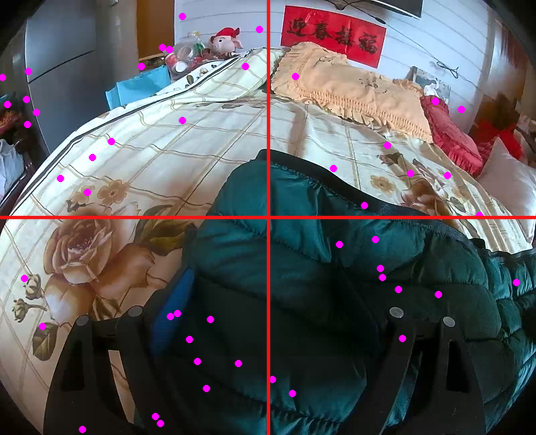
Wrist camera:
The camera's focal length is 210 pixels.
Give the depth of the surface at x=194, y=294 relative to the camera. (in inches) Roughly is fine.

The depth is 4 inches.

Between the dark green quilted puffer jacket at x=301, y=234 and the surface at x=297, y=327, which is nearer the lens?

The surface at x=297, y=327.

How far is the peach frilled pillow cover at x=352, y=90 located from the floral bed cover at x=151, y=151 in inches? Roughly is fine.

27 inches or so.

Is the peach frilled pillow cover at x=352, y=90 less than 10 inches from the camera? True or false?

False.

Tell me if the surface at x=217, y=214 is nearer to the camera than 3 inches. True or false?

False.

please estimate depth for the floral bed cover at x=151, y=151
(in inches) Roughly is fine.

Approximately 12 inches.

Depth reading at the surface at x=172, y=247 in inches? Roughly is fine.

I'd say 7 inches.

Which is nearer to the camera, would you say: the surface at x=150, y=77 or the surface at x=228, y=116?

The nearer one is the surface at x=228, y=116.

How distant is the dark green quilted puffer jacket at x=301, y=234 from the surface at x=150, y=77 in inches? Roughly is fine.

It's about 32 inches.

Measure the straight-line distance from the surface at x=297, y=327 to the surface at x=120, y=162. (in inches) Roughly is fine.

Somewhere around 14 inches.

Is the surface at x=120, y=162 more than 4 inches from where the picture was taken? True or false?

True.

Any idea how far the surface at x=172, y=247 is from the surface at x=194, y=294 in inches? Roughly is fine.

Looks like 4 inches.

